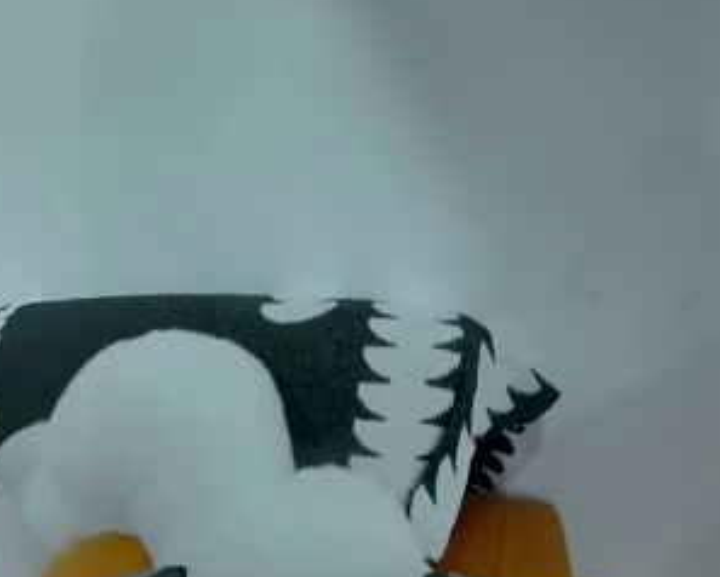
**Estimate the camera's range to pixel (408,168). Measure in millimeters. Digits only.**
209

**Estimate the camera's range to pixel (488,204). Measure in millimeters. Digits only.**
199

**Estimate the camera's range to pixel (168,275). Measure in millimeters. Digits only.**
274

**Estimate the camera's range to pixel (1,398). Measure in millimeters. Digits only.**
286

